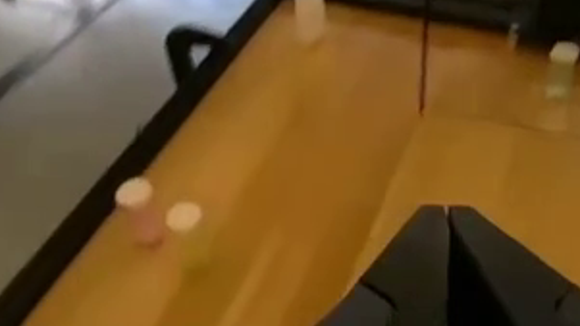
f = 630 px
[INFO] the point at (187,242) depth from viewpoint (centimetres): 53
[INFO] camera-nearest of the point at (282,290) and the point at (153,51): point at (282,290)
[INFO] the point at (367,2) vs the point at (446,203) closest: point at (446,203)
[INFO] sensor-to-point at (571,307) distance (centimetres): 6
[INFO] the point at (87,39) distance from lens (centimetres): 229
